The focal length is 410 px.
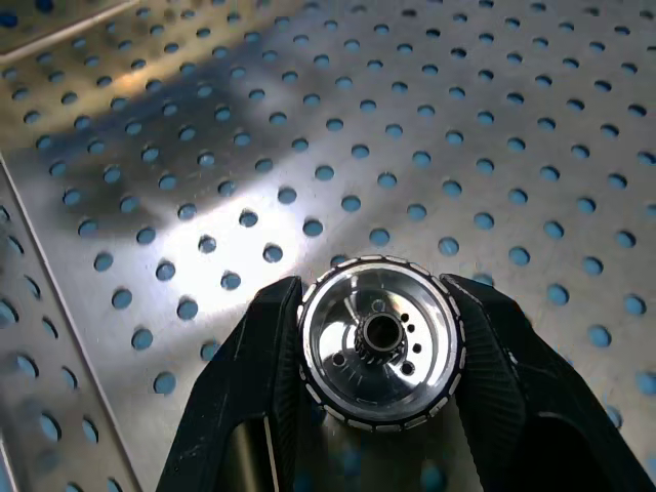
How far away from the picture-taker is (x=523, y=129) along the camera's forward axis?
142mm

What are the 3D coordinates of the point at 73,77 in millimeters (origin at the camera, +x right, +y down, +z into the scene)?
(-99, -67, 161)

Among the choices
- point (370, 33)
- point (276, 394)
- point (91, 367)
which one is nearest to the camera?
point (276, 394)

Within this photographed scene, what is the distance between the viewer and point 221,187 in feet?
0.450

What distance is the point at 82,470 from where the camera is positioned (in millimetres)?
100

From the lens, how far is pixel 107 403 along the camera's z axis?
0.107 meters

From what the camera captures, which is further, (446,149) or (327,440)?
(446,149)

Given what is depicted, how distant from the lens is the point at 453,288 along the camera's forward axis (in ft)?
0.305

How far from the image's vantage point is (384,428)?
0.078 meters

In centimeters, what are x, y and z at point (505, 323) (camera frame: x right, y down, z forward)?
(3.5, 1.5, 7.5)

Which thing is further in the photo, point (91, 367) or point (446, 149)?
point (446, 149)

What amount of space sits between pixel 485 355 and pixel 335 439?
0.047 m

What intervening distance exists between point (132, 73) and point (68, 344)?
0.108 metres

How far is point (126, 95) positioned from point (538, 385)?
0.541 ft

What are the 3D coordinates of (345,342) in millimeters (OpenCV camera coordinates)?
(6, 21, 86)

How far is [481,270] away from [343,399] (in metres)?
0.065

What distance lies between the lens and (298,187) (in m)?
0.136

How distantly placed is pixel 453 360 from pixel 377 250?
0.167 feet

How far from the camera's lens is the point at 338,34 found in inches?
6.50

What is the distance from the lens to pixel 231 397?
62 millimetres

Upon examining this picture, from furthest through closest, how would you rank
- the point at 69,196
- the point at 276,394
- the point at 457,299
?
the point at 69,196
the point at 457,299
the point at 276,394
